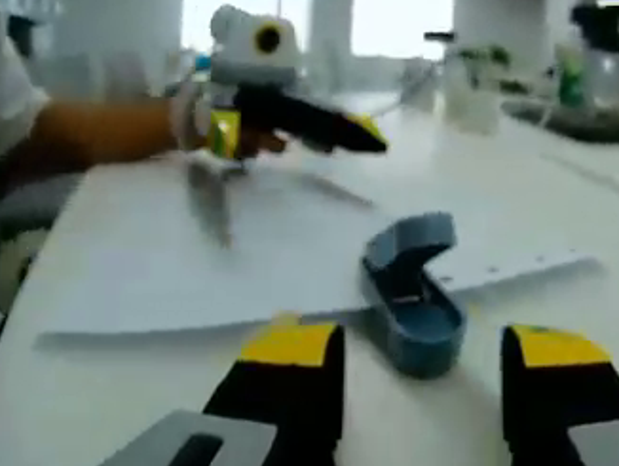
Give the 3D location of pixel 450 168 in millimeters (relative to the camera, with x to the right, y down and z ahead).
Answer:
(148, -67, 401)

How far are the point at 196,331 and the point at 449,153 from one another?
394 millimetres

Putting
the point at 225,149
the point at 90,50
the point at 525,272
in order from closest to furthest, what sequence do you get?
the point at 525,272
the point at 225,149
the point at 90,50

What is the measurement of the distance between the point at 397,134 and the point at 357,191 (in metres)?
0.285

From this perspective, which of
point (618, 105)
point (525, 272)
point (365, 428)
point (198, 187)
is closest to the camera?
point (365, 428)

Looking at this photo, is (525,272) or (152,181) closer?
(525,272)

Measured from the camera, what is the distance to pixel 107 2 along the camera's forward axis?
11.825 feet

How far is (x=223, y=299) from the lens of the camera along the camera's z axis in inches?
7.79

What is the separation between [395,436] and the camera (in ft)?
0.386

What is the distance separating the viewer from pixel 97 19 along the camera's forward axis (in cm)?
363.8

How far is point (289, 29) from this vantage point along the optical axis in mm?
323

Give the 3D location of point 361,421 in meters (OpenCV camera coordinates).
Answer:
(0.013, 0.064, 0.126)

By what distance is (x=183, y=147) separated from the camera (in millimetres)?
440

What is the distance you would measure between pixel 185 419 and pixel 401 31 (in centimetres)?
521.2

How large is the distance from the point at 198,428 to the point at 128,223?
24.5 cm

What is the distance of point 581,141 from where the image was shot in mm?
504

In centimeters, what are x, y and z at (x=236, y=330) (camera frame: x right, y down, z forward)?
(-3.4, 4.4, 17.6)

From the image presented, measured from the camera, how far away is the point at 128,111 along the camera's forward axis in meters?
0.432

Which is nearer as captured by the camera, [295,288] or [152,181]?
[295,288]

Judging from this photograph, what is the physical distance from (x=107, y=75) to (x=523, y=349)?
4.720 m

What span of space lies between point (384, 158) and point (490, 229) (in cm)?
20.8

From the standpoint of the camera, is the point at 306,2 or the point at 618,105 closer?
the point at 618,105

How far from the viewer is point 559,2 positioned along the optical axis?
4.422 metres
